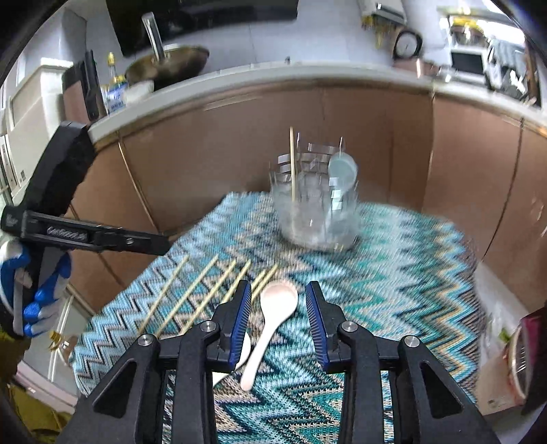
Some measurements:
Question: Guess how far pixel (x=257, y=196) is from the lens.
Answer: 21.3 in

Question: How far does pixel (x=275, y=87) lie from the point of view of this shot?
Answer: 17.9 in

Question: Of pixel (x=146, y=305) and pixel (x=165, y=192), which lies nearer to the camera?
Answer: Pixel (x=146, y=305)

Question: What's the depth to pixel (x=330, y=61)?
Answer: 35.2 in

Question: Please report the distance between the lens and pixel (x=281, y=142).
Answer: 21.6 in

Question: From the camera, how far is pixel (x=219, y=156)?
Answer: 20.2 in

